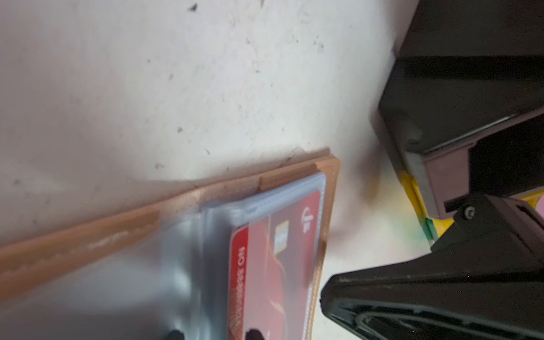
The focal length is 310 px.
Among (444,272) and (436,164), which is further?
(436,164)

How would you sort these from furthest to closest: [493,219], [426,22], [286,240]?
[426,22] > [493,219] > [286,240]

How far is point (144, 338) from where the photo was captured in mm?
80

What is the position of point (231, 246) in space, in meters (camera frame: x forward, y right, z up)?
(0.088, -0.012, -0.021)

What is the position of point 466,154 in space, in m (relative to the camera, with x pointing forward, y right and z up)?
(0.185, 0.100, 0.007)

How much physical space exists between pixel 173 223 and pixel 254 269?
33 mm

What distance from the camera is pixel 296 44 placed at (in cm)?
11.1

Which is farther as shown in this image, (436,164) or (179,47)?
(436,164)

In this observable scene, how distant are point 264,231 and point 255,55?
2.06 inches

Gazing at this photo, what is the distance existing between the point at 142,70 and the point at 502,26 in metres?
0.177

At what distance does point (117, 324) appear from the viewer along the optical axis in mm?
72

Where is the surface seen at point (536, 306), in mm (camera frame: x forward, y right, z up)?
(124, 89, -45)

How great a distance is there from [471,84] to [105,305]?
0.593 ft

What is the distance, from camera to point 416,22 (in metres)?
0.197

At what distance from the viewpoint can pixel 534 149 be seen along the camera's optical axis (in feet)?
0.799

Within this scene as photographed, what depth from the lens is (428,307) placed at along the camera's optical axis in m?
0.125

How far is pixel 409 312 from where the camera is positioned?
0.131m

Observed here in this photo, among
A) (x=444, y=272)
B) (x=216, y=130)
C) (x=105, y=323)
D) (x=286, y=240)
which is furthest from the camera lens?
(x=444, y=272)

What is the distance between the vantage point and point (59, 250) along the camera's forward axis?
0.191ft

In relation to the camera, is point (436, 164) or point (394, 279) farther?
point (436, 164)

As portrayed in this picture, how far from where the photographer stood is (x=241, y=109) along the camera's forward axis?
9.7 cm

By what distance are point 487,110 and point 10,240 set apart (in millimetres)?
184

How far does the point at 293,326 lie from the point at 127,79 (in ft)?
0.391
